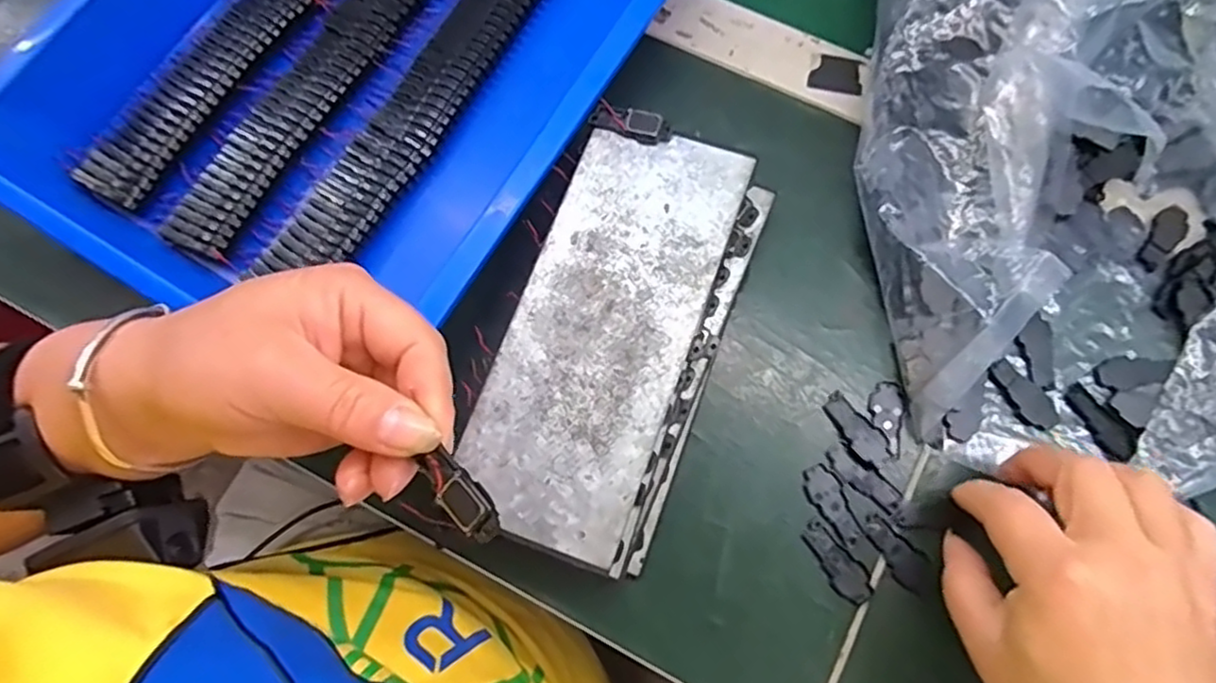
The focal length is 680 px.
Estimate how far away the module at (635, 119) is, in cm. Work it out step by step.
Edge pixels: (594, 110), (671, 136)
Physical span ≈ 3.9 cm
Span in pixels = √((671 - 594)² + (136 - 110)²) = 81 px
Distance from the camera = focal length × physical span / span in pixels = 680 × 3.9 / 81 = 32.7 cm
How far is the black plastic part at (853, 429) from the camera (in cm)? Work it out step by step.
Edge pixels: (825, 403), (887, 460)
Physical span ≈ 4.0 cm
Span in pixels = √((887 - 825)² + (460 - 403)²) = 84 px
Distance from the camera = focal length × physical span / span in pixels = 680 × 4.0 / 84 = 32.4 cm
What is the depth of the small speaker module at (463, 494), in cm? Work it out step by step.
Edge pixels: (421, 454), (494, 537)
Physical span ≈ 3.5 cm
Span in pixels = √((494 - 421)² + (537 - 454)²) = 111 px
Distance from the camera = focal length × physical span / span in pixels = 680 × 3.5 / 111 = 21.4 cm
